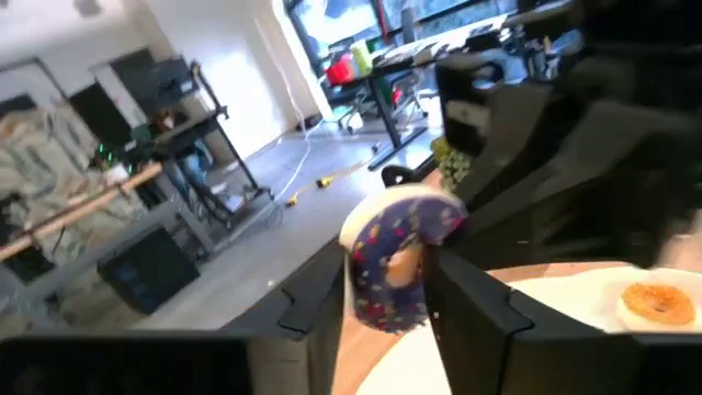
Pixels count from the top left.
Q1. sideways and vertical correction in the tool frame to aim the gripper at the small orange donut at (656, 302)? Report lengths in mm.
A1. In the end effector's frame, pointing the fingers straight at the small orange donut at (656, 302) calls for a shift of 221 mm to the right and 109 mm down.

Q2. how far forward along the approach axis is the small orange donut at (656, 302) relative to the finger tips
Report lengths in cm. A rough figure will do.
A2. It's 13 cm.

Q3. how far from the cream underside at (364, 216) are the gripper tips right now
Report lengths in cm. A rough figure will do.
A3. About 2 cm straight-line.

